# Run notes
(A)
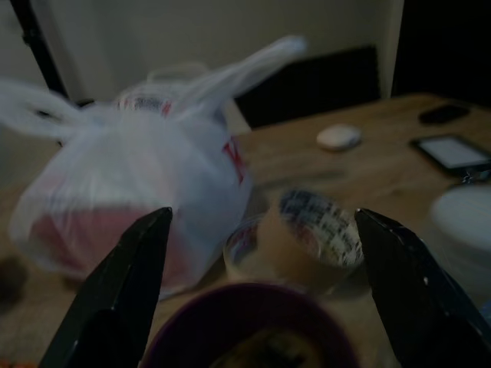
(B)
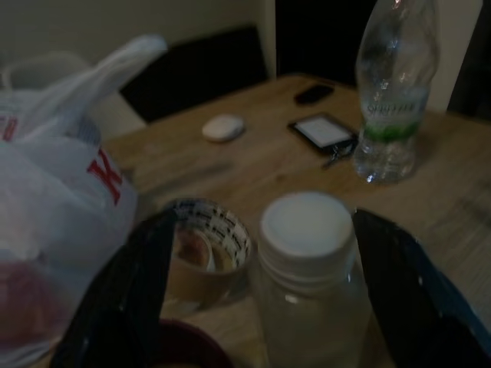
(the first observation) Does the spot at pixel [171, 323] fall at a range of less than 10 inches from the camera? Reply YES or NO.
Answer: YES
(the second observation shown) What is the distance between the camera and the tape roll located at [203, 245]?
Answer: around 10.6 inches
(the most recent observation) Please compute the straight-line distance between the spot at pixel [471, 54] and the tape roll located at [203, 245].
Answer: around 28.5 inches
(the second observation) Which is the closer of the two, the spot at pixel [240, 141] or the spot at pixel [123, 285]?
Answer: the spot at pixel [123, 285]
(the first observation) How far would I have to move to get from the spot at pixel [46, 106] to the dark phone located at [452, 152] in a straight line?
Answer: around 18.6 inches
